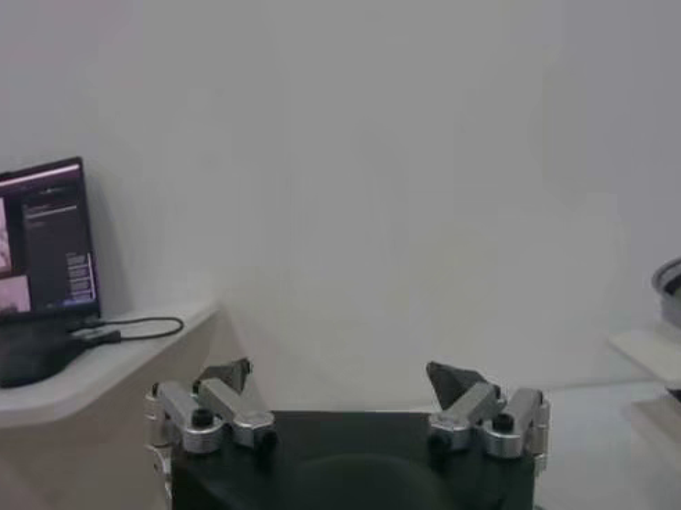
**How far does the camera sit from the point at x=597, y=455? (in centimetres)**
49 centimetres

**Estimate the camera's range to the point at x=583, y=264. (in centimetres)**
62 centimetres

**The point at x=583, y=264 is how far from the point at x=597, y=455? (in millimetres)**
245 millimetres

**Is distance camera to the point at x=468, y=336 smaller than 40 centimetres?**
Nope

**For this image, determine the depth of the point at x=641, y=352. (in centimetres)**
30 centimetres

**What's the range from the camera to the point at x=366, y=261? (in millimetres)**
665 millimetres

